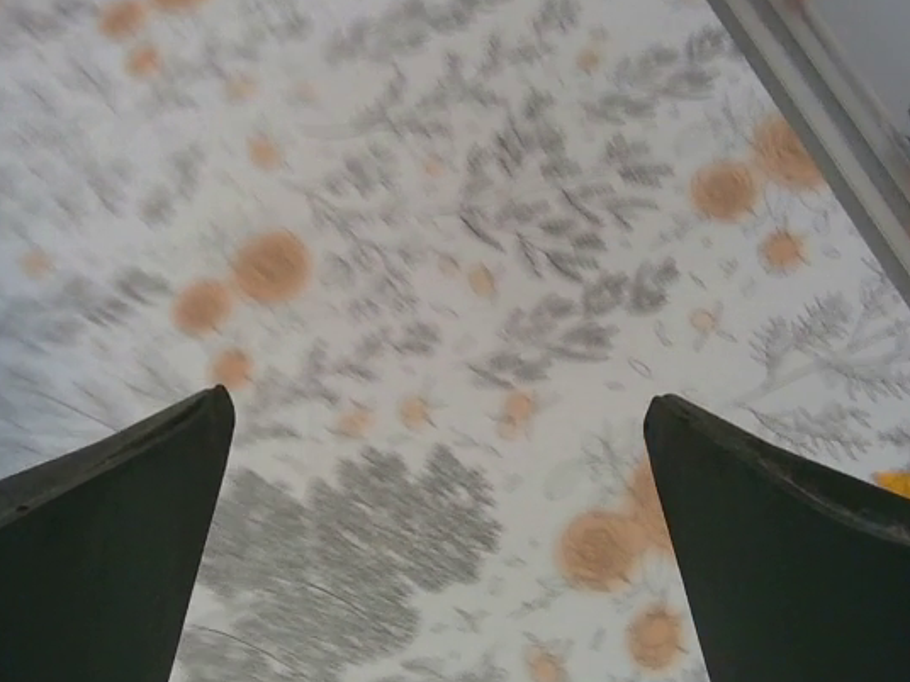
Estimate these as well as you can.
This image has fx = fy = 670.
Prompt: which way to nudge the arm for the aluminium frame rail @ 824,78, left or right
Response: Right

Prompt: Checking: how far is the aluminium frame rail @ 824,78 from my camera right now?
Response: 0.336 meters

